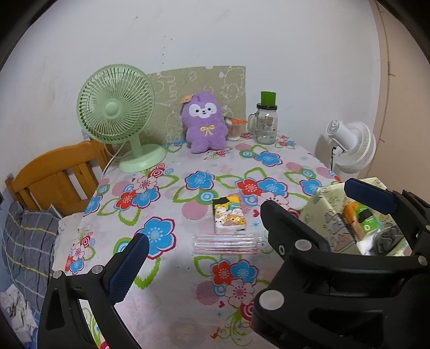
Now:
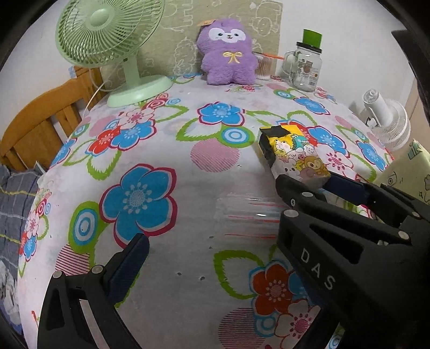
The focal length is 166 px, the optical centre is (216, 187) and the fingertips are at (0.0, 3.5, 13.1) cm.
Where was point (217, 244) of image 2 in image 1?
[195, 253]
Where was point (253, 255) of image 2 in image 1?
[212, 257]
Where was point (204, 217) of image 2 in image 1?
[189, 242]
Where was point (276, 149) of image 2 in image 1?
[215, 211]
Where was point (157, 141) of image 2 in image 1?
[161, 202]
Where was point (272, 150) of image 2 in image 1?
[214, 211]
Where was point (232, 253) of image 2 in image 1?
[202, 257]
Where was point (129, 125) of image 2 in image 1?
[141, 190]
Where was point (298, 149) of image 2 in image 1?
[229, 210]
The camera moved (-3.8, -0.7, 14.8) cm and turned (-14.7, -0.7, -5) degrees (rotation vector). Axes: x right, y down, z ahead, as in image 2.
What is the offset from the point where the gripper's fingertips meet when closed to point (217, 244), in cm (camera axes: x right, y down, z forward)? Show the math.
In image 1: (195, 253)
Lens distortion: too large to triangulate
Depth ≈ 12.0 cm
Right of the camera ≈ 0.1 cm
Down from the camera ≈ 4.3 cm
From the fingertips = (right, down, depth) - fingertips = (0.1, 4.3, 12.0) - (0.0, 3.5, 13.1) = (0.1, 0.8, -1.1) cm
Between the fingers? yes
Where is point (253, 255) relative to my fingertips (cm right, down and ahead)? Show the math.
In image 1: (212, 257)
Lens distortion: too large to triangulate
Depth ≈ 11.4 cm
Right of the camera ≈ 2.7 cm
Down from the camera ≈ 5.0 cm
From the fingertips = (right, down, depth) - fingertips = (2.7, 5.0, 11.4) - (0.0, 3.5, 13.1) = (2.7, 1.5, -1.7) cm
Between the fingers? maybe
